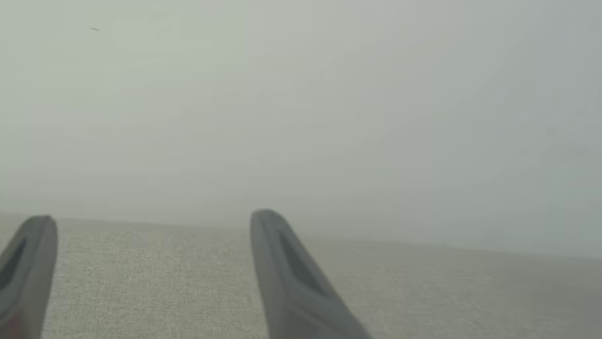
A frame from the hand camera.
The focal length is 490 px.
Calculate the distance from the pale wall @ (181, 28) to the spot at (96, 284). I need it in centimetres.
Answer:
33.2
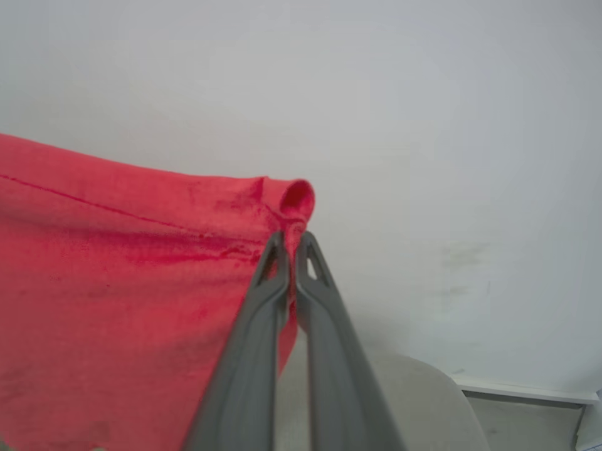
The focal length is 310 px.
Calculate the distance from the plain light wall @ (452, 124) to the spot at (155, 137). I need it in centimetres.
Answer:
39.1
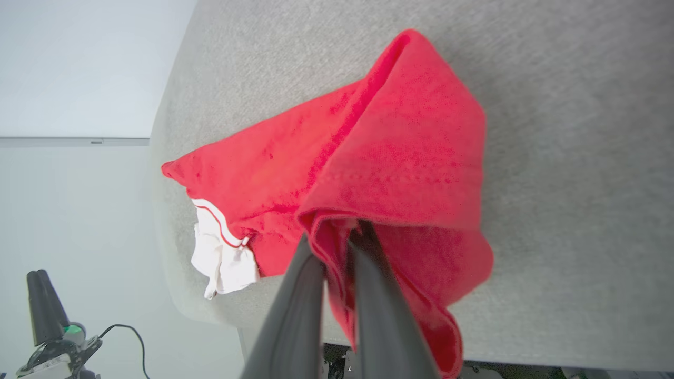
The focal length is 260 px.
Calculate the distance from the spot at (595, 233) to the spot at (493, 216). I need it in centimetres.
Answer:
4.0
